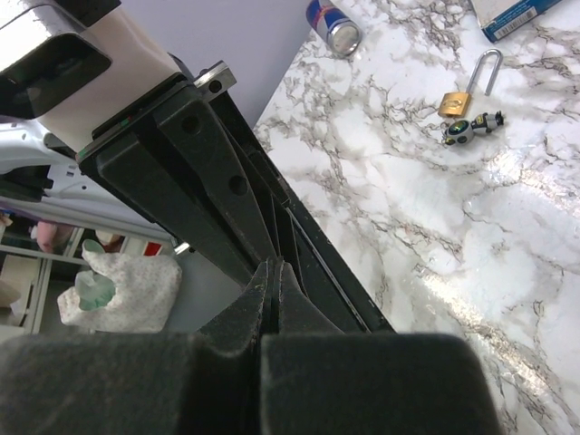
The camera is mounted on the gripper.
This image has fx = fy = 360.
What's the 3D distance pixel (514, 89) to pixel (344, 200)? approx. 24.0 centimeters
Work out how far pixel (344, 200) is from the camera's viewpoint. approx. 51.2 centimeters
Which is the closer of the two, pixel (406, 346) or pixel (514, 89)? pixel (406, 346)
